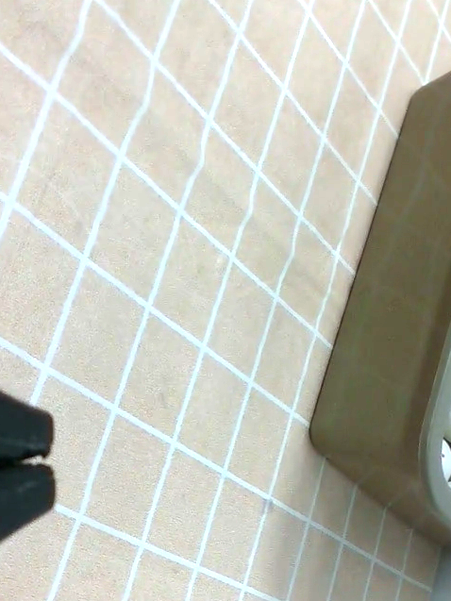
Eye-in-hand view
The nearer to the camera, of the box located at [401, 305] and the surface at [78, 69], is the surface at [78, 69].
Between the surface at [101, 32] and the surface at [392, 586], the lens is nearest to the surface at [101, 32].
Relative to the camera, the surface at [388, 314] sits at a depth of 46 cm.
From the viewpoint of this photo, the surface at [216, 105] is 42 cm away.
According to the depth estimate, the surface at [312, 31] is 48 cm from the camera.
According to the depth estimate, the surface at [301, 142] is 47 cm from the camera.
